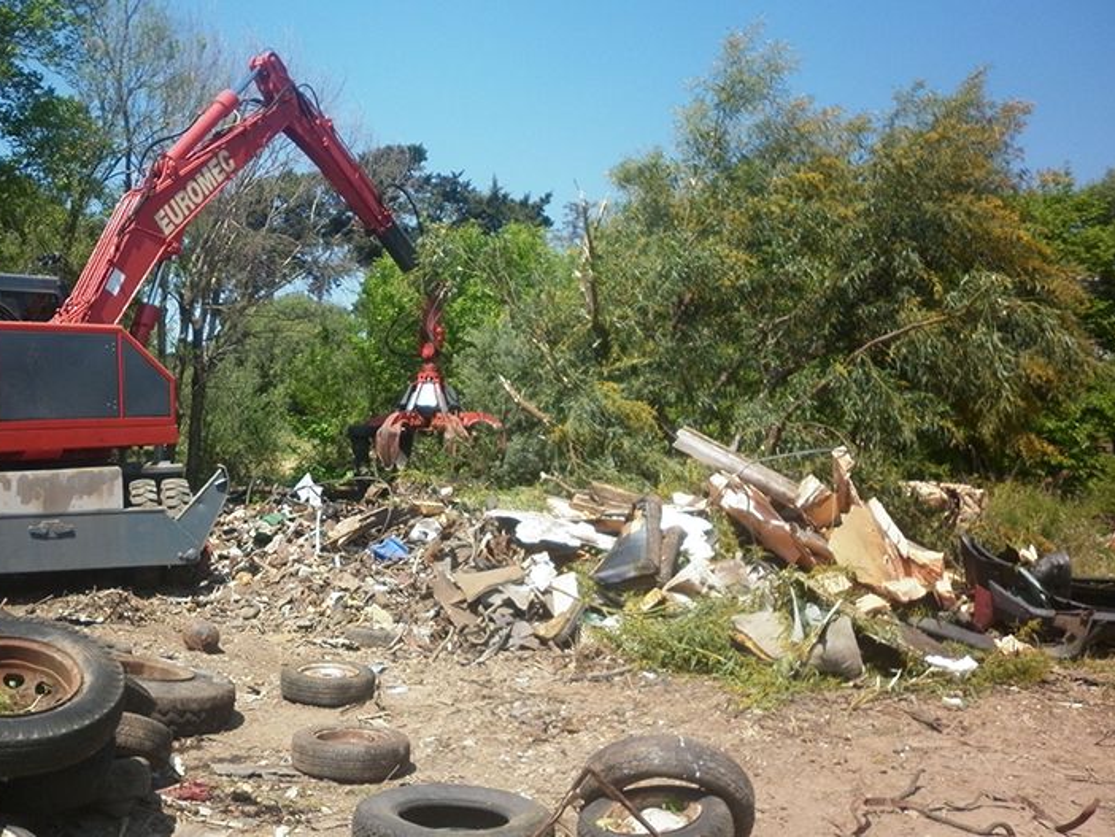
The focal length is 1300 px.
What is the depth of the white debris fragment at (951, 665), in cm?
859.4
